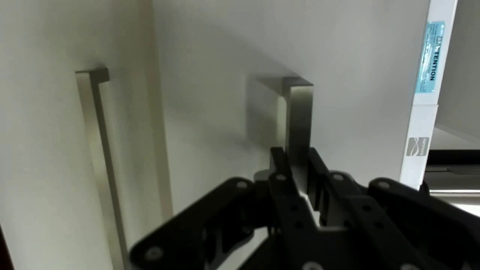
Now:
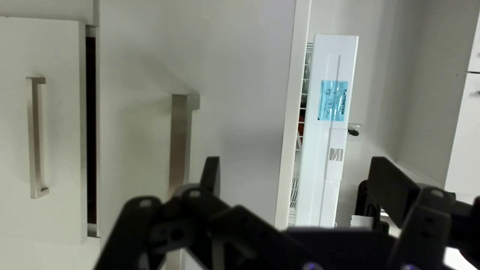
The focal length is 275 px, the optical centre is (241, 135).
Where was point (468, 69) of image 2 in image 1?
out of view
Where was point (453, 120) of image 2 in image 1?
out of view
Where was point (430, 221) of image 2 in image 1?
on the gripper
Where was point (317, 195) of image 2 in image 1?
hidden
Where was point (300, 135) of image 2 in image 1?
hidden
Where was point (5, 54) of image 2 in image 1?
out of view
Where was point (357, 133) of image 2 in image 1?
hidden
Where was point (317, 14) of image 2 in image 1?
out of view
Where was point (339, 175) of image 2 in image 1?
[418, 172]
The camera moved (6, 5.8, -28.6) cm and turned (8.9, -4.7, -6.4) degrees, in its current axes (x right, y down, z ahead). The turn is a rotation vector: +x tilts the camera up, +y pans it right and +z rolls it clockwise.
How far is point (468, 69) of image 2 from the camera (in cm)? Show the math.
Match in image 1: out of view, so can't triangulate
Depth ≈ 75.9 cm
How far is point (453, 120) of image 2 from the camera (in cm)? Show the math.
Match in image 1: out of view, so can't triangulate
Depth ≈ 79.7 cm
